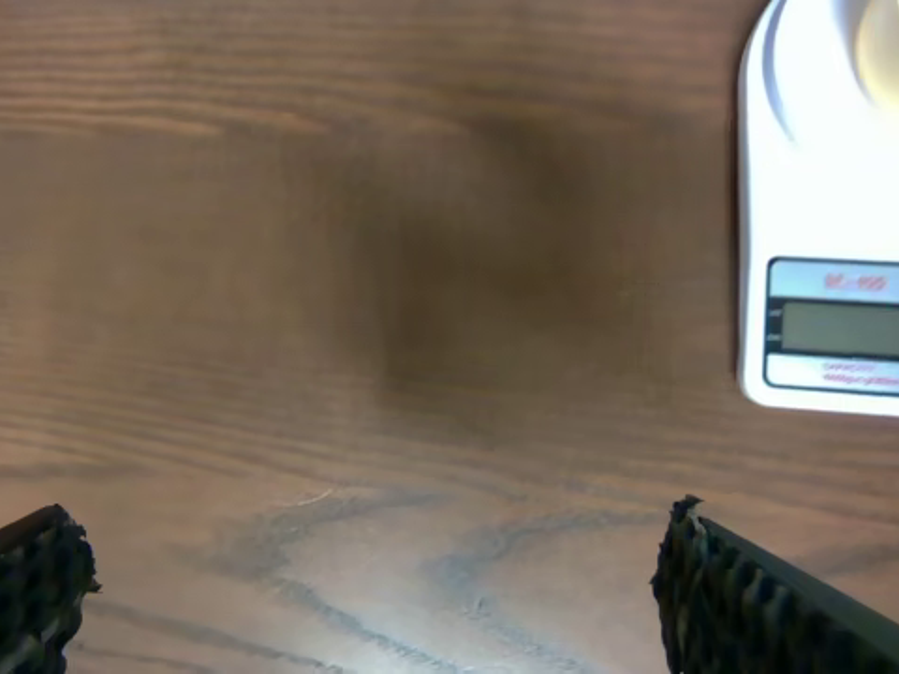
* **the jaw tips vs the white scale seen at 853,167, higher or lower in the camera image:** lower
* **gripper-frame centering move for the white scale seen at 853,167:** right: 0.19 m, up: 0.03 m
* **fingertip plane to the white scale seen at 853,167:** 0.18 m
